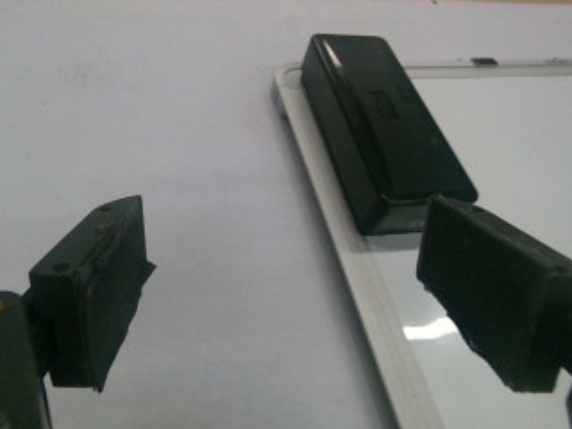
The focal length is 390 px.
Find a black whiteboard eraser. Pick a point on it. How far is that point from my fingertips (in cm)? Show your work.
Where the fingertips would meet: pixel (277, 221), depth ≈ 11.2 cm
Black whiteboard eraser: pixel (397, 165), depth ≈ 17.5 cm
Ahead = object depth − fingertip depth = 17.5 − 11.2 = 6.3 cm
Right of the fingertips ≈ 6.0 cm
Down from the fingertips ≈ -2.4 cm
Straight-line distance = √(ahead² + right² + down²) = √(6.3² + 6.0² + (-2.4)²) = 9.0 cm
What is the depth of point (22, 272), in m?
0.166
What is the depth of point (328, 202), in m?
0.194
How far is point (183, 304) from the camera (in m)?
0.165
